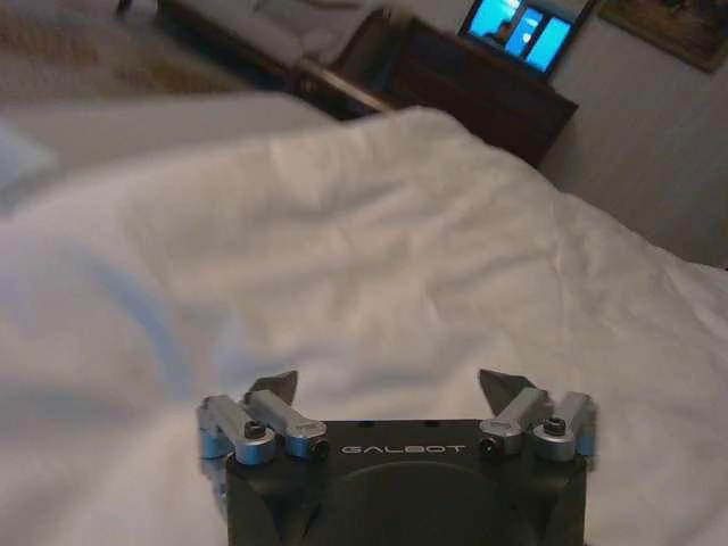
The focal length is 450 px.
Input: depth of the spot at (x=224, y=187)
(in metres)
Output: Approximately 0.40 m
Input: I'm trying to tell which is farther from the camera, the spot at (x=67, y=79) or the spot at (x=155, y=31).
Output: The spot at (x=155, y=31)
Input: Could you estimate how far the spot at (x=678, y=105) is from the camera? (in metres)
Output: Approximately 2.83 m
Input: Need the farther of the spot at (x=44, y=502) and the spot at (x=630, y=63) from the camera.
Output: The spot at (x=630, y=63)
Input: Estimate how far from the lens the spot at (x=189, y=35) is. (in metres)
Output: Approximately 3.24 m
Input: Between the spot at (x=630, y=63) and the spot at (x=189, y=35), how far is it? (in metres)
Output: Approximately 3.02 m
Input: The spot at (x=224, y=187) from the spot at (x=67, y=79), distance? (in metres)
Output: Approximately 2.02 m
